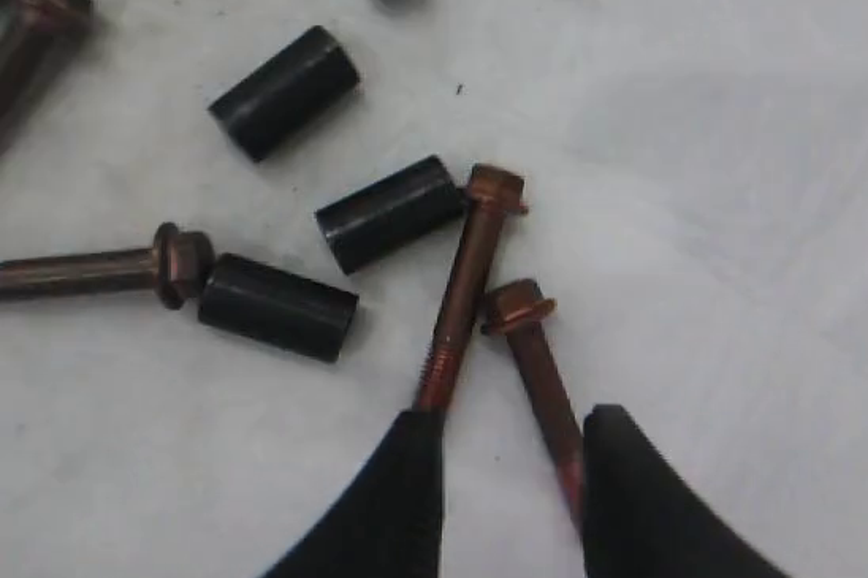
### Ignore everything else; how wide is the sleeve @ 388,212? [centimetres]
1.7 centimetres or so.

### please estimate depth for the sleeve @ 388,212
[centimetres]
Close to 19.0 centimetres.

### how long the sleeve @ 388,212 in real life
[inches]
Looks like 1.3 inches.

